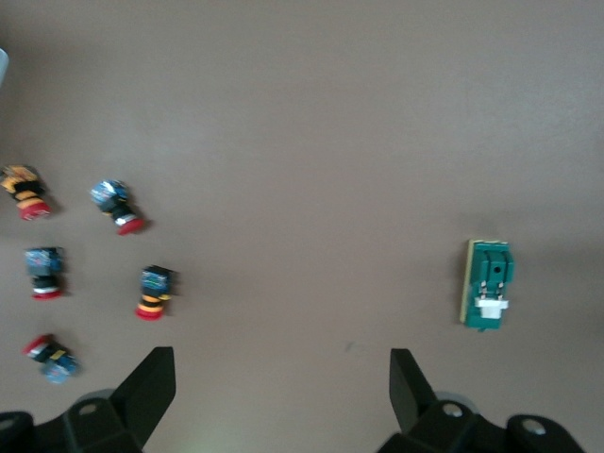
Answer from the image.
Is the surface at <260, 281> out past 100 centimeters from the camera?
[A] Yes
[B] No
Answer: B
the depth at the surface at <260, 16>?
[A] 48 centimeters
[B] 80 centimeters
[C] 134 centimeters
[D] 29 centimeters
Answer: A
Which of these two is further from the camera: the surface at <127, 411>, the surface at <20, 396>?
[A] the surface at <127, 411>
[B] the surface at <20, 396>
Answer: B
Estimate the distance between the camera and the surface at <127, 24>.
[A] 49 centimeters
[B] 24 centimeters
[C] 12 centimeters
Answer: A
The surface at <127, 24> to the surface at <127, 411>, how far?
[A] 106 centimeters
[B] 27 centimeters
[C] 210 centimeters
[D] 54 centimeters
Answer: D
